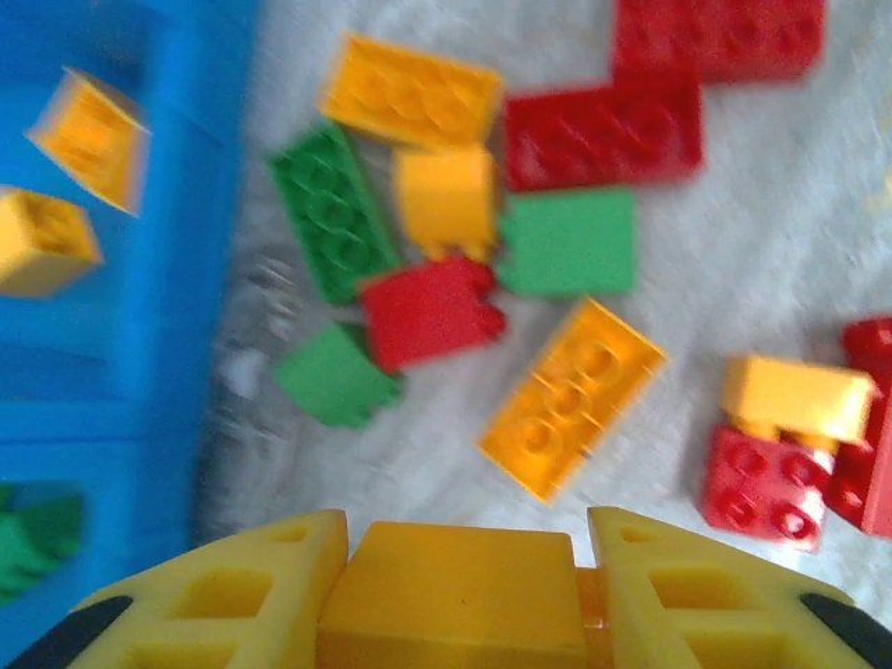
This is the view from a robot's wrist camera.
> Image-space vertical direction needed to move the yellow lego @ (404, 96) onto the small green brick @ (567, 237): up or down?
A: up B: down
B
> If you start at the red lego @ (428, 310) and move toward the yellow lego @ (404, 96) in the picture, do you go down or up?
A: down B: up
B
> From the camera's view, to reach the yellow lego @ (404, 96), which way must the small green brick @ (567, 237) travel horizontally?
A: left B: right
A
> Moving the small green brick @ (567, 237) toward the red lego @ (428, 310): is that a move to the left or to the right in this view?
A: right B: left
B
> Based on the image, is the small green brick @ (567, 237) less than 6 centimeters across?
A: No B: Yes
B
